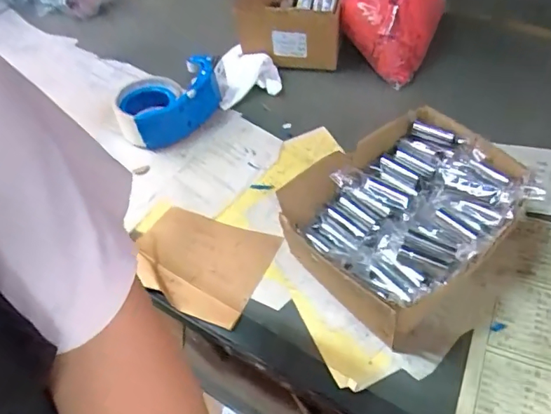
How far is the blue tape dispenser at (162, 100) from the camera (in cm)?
65.8
